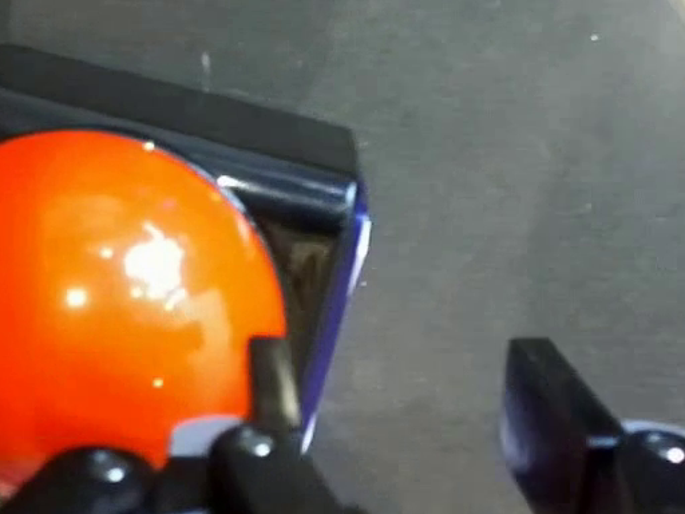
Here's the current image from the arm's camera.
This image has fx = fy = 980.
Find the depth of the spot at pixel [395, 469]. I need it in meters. roughly 0.327 meters
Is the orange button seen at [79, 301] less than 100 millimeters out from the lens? no
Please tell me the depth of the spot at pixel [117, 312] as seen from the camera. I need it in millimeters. roughly 185 millimeters
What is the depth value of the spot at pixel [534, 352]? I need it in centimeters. roughly 16.4 centimeters
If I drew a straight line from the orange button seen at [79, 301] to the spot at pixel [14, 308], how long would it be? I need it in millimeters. roughly 13 millimeters
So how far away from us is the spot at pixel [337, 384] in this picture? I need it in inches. roughly 12.6 inches
